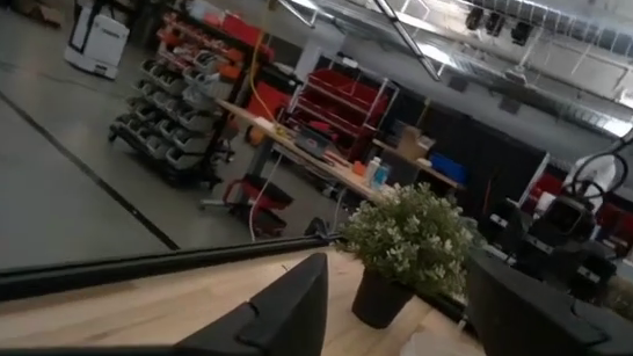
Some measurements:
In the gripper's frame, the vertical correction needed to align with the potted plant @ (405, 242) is 16 cm down.
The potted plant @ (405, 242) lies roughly 41 cm from the fingertips.
